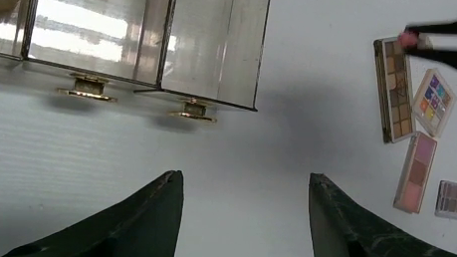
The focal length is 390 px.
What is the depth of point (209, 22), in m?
0.347
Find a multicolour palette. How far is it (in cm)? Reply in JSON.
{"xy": [435, 100], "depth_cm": 54.2}
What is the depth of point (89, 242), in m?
0.080
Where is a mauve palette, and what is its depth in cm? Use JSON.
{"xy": [419, 159], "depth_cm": 53.1}
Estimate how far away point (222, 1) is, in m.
0.353
